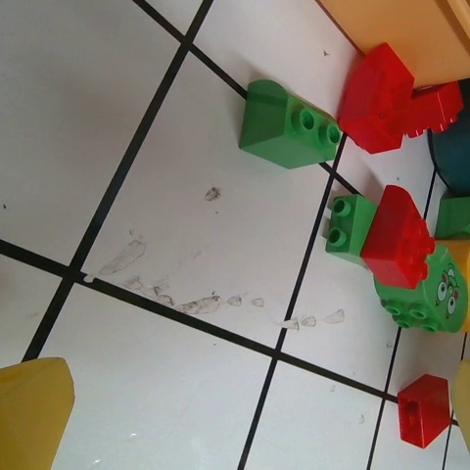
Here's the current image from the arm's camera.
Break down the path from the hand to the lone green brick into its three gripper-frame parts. 1.0 centimeters to the right, 4.4 centimeters up, 8.5 centimeters forward
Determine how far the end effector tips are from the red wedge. approx. 12.6 centimeters
